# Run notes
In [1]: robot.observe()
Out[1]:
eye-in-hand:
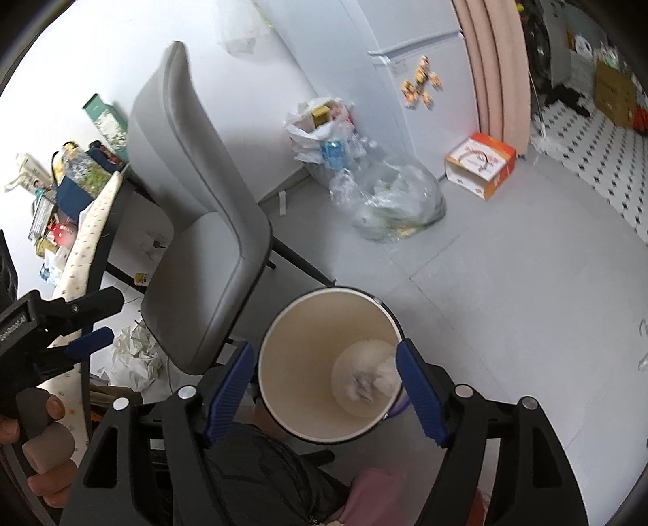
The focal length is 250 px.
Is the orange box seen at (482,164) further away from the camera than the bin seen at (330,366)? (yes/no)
Yes
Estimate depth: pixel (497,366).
Roughly 21.3 inches
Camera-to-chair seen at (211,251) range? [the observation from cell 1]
Roughly 22.1 inches
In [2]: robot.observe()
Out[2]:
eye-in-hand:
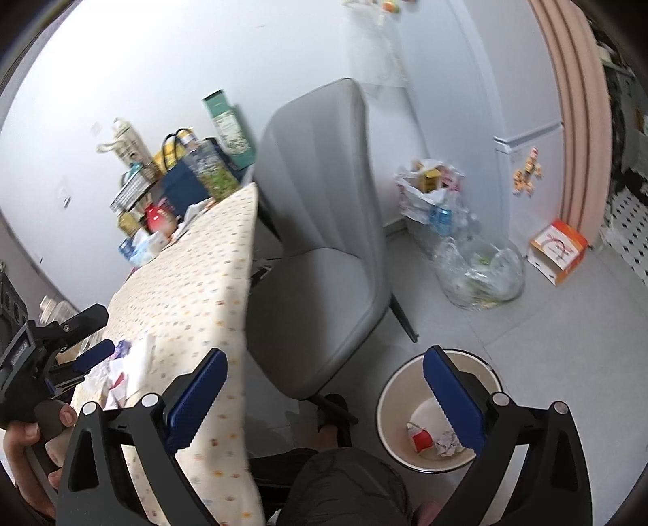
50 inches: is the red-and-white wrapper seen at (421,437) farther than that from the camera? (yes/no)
No
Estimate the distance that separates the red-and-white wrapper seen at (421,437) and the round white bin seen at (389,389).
Roughly 9.3 inches
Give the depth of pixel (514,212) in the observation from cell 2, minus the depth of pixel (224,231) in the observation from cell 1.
4.1 inches
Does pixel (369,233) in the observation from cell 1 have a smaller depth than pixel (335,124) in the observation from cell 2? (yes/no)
No
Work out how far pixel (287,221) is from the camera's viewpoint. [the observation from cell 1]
Roughly 46.0 inches
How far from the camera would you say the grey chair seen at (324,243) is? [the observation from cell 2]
Roughly 31.1 inches
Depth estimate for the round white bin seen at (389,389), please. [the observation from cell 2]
Roughly 17.2 inches
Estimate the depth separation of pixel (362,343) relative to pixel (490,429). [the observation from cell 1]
Roughly 19.6 inches
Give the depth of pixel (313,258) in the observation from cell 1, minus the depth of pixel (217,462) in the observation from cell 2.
32.6 inches
